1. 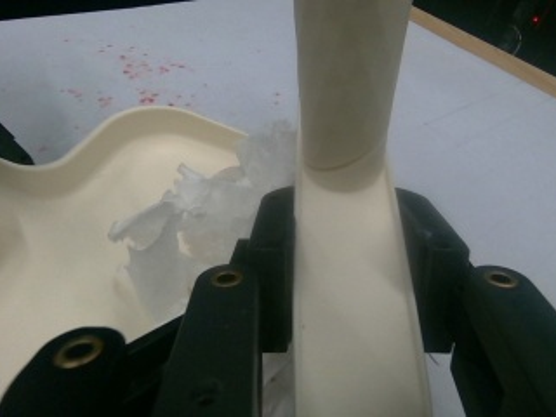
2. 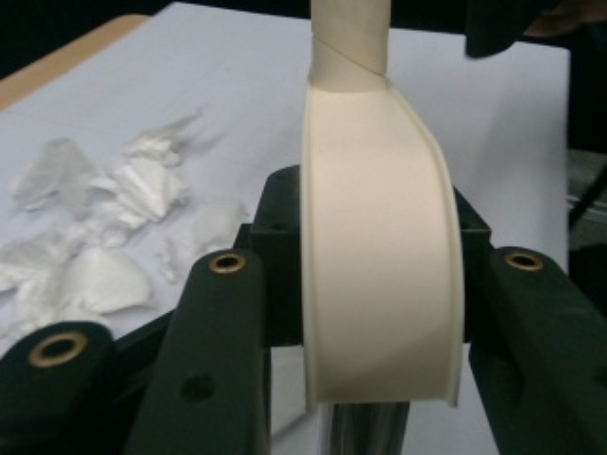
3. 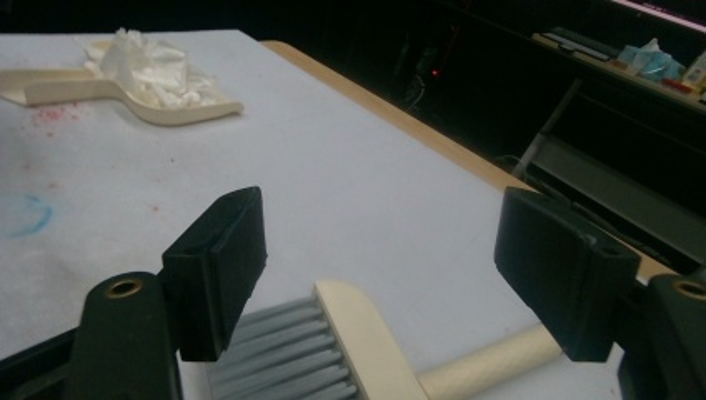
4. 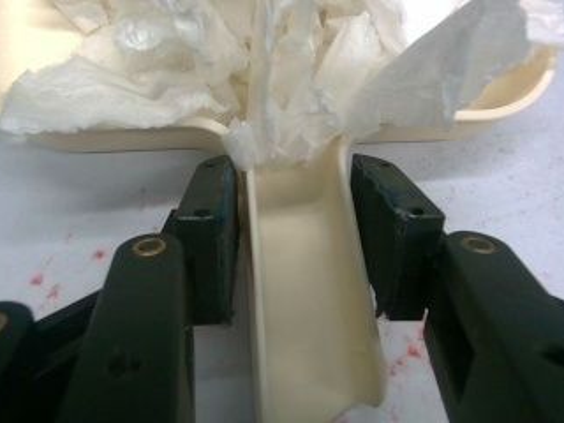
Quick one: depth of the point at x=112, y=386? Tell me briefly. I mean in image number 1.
Maybe 2.2 in.
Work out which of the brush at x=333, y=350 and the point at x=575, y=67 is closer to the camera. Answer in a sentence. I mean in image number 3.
The brush at x=333, y=350 sits closer.
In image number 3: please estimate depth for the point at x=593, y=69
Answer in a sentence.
The point at x=593, y=69 sits about 37.7 in away.
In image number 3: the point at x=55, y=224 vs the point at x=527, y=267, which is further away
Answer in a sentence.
That would be the point at x=55, y=224.
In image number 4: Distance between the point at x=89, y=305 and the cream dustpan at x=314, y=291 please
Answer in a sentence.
I'd say 2.0 in.
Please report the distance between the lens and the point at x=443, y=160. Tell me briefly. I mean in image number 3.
About 17.4 in from the camera.
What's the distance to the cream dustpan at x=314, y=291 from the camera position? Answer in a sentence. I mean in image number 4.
It's 3.7 in away.
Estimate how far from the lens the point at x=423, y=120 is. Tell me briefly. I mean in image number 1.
About 10.9 in.
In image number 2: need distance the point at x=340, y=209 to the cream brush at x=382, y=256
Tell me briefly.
0.5 in
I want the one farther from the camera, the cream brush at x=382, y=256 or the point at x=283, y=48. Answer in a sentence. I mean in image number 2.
The point at x=283, y=48 is farther.
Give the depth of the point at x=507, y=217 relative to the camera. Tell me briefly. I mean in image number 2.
Somewhere near 10.6 in.
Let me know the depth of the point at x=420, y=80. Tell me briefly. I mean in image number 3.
Maybe 75.1 in.
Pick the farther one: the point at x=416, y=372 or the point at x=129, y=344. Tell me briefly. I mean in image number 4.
Probably the point at x=416, y=372.
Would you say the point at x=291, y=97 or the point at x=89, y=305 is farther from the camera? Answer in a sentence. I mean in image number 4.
I'd go with the point at x=291, y=97.
